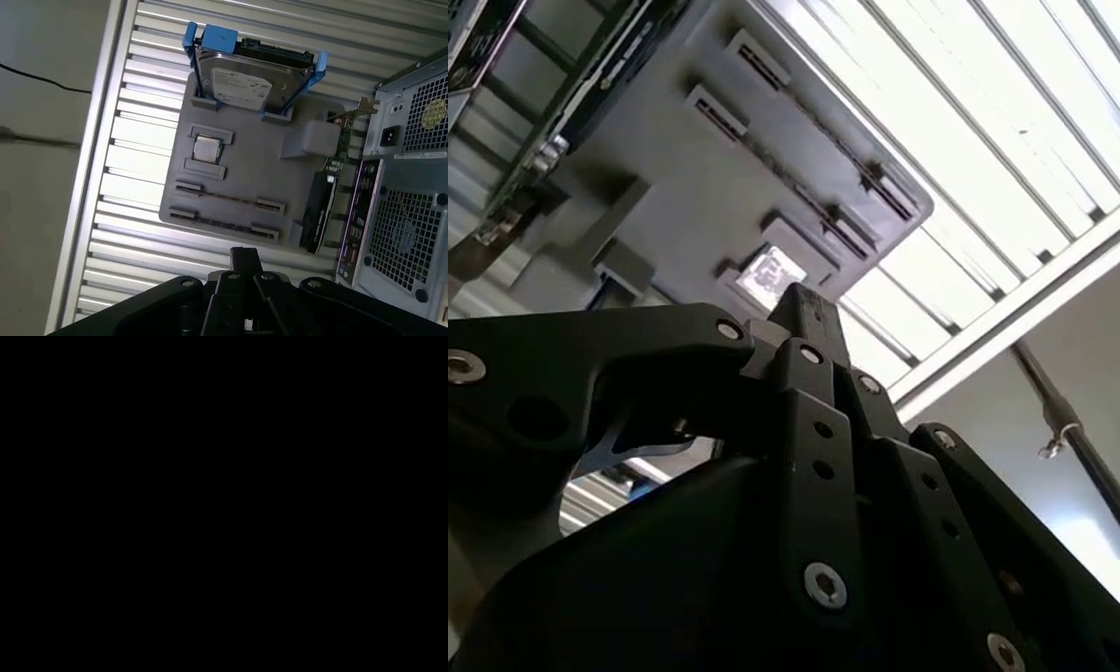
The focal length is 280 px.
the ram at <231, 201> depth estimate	370 mm.
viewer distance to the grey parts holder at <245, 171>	370 mm.
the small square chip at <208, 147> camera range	362 mm.
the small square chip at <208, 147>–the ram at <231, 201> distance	78 mm.
